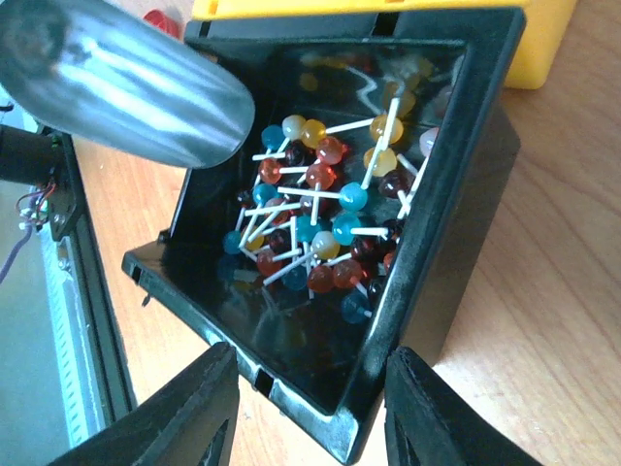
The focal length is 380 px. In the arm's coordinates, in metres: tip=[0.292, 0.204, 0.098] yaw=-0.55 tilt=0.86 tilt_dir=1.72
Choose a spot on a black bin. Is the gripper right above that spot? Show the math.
Black bin: pixel (317, 364)
Where the gripper would land: (434, 338)
Gap right in the picture ~ -0.018 m
Gap up in the picture ~ -0.004 m
Picture right, in the arm's axes = (cos(yaw), sin(yaw)) = (cos(-0.55), sin(-0.55)) = (0.853, -0.523)
Picture up, in the arm's axes = (-sin(yaw), cos(yaw)) = (0.523, 0.853)
Move = gap right * picture right + gap up * picture up = -0.018 * (0.853, -0.523) + (-0.004) * (0.523, 0.853) = (-0.017, 0.006) m
Target = tip + move = (0.292, 0.204) + (-0.017, 0.006) = (0.275, 0.210) m
Distance to move = sqrt((-0.017)**2 + 0.006**2) = 0.018 m
Lined up (within 0.02 m)? 0.018 < 0.02, so yes
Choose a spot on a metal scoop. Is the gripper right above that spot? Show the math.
Metal scoop: pixel (93, 72)
Where the gripper would land: (434, 338)
Gap right in the picture ~ -0.096 m
Gap up in the picture ~ 0.107 m
Picture right, in the arm's axes = (cos(yaw), sin(yaw)) = (cos(-0.55), sin(-0.55)) = (0.853, -0.523)
Picture up, in the arm's axes = (-sin(yaw), cos(yaw)) = (0.523, 0.853)
Move = gap right * picture right + gap up * picture up = -0.096 * (0.853, -0.523) + 0.107 * (0.523, 0.853) = (-0.026, 0.141) m
Target = tip + move = (0.292, 0.204) + (-0.026, 0.141) = (0.266, 0.345) m
Distance to move = sqrt((-0.026)**2 + 0.141**2) = 0.143 m
Lined up (within 0.02 m)? 0.143 >= 0.02, so no
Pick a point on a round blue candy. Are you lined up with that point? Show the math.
Round blue candy: pixel (345, 220)
Where the gripper would land: (434, 338)
Gap right in the picture ~ -0.034 m
Gap up in the picture ~ 0.053 m
Picture right, in the arm's axes = (cos(yaw), sin(yaw)) = (cos(-0.55), sin(-0.55)) = (0.853, -0.523)
Picture up, in the arm's axes = (-sin(yaw), cos(yaw)) = (0.523, 0.853)
Move = gap right * picture right + gap up * picture up = -0.034 * (0.853, -0.523) + 0.053 * (0.523, 0.853) = (-0.001, 0.063) m
Target = tip + move = (0.292, 0.204) + (-0.001, 0.063) = (0.291, 0.267) m
Distance to move = sqrt((-0.001)**2 + 0.063**2) = 0.063 m
Lined up (within 0.02 m)? 0.063 >= 0.02, so no
